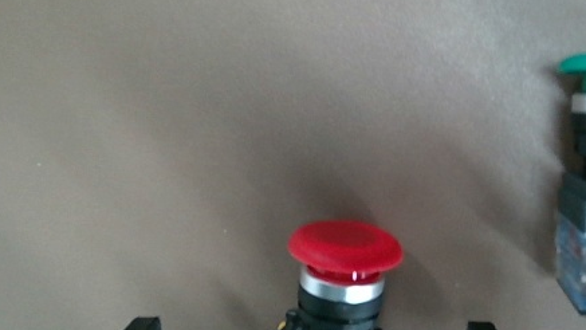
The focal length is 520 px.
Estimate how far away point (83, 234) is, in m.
0.213
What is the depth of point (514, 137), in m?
0.183
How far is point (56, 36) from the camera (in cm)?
20.7
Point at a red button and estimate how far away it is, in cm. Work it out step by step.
Location: (345, 250)
Edges: (290, 250), (401, 250)
Span in pixels = 401 − 290 = 111 px
True span ≈ 3.7 cm
Distance = focal length × true span ÷ span in pixels = 520 × 3.7 ÷ 111 = 17.3 cm
